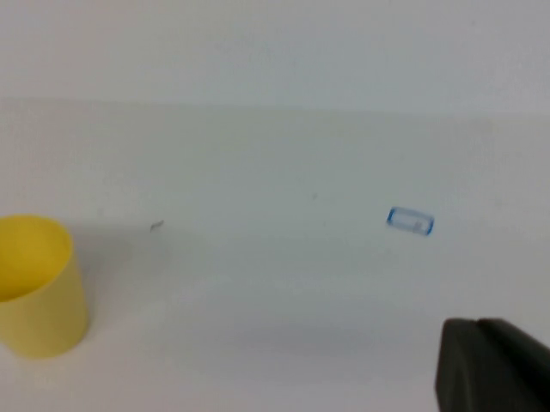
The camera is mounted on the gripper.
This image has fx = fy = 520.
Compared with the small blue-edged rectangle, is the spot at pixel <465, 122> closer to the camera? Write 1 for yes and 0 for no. 0
